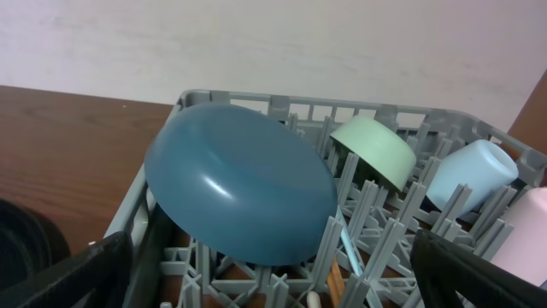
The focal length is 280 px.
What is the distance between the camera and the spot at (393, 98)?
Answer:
Roughly 57.3cm
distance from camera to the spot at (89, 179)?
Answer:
Roughly 36.7cm
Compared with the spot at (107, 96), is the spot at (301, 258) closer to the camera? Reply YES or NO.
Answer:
YES
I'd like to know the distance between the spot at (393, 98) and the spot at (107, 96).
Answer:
Roughly 60.2cm
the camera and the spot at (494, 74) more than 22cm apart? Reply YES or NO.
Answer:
YES
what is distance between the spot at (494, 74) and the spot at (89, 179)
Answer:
Roughly 73.7cm
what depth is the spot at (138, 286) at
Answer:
Roughly 20.8cm
